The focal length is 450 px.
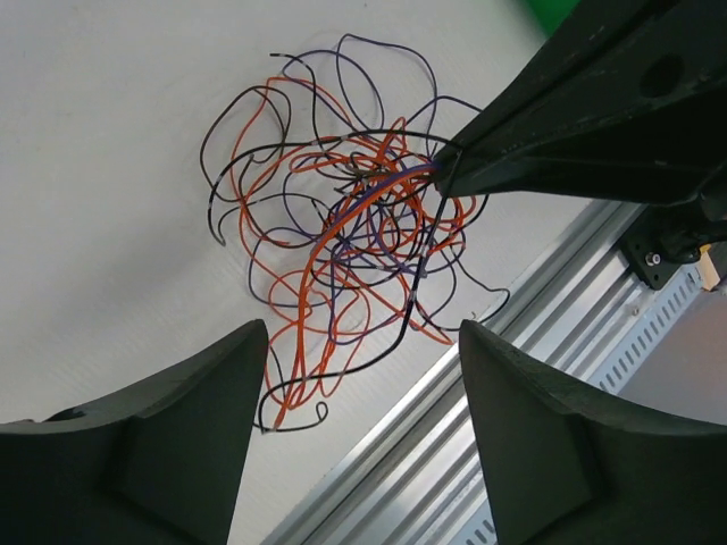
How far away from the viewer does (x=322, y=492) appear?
0.345 m

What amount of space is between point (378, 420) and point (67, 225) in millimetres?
263

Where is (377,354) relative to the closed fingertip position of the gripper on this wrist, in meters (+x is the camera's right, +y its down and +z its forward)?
(0.011, 0.043, 0.209)

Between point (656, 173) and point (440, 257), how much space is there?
0.240 meters

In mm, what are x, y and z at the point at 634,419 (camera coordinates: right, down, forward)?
(42, 22, 69)

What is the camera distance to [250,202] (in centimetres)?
32.2

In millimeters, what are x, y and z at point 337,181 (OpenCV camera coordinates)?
(-22, -76, 343)

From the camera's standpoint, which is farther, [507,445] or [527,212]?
[527,212]

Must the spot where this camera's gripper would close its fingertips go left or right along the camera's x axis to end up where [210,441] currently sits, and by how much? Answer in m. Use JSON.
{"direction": "left", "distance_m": 0.032}

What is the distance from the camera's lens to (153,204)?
0.987 feet

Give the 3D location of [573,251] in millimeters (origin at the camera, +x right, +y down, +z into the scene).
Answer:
(196, -27, 421)

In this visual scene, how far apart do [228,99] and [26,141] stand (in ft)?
0.421

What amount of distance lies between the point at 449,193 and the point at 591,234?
32.7cm

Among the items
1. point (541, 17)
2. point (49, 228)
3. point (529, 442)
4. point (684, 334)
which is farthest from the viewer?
point (684, 334)

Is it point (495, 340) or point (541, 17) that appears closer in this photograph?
point (495, 340)

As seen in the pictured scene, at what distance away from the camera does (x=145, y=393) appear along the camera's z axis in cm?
8.6

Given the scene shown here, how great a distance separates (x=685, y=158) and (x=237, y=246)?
0.879ft

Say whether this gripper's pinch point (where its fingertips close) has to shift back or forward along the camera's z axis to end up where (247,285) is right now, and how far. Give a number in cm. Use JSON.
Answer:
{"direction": "forward", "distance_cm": 17.3}

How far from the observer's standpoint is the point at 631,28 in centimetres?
10.4

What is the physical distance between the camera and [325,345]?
1.121 feet

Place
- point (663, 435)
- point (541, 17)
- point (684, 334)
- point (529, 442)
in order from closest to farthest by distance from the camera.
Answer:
point (663, 435)
point (529, 442)
point (541, 17)
point (684, 334)

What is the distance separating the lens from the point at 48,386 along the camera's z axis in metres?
0.283

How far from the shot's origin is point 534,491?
0.082 m

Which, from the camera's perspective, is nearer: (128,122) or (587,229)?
(128,122)

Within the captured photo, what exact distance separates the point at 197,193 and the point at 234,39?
0.373 ft

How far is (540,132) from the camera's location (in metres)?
0.124

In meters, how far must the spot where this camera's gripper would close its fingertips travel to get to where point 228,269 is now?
0.196
